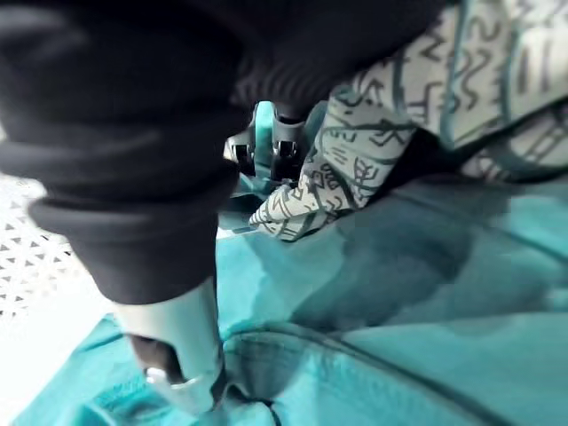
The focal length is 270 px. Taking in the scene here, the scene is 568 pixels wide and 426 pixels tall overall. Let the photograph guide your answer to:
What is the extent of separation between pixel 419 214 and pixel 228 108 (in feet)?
0.268

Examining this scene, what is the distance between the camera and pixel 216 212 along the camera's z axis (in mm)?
63

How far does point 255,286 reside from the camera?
119 millimetres

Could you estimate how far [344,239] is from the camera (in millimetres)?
111

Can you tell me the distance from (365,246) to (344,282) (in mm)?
17

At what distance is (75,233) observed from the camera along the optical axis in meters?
0.056

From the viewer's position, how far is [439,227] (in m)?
0.099

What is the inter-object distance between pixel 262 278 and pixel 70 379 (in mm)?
116

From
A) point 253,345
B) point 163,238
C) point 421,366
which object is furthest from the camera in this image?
point 253,345

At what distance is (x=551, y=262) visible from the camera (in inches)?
2.94

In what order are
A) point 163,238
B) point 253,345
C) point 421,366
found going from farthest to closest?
point 253,345
point 421,366
point 163,238

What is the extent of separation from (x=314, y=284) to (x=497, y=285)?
0.060 m

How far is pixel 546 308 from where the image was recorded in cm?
7.3

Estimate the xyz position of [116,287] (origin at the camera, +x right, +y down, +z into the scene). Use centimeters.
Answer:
(-3.8, 1.5, 6.3)

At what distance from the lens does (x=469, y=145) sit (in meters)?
0.092

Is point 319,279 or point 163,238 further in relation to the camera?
point 319,279

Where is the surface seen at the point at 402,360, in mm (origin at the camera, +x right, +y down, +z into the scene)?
(39, 43, 84)

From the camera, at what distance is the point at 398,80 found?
0.063m

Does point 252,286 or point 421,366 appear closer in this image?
point 421,366

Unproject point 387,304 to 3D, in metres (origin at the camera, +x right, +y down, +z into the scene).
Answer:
(0.040, 0.030, 0.098)

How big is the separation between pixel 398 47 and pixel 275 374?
109mm

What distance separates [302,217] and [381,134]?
0.045 metres

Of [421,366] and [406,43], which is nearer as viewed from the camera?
[406,43]
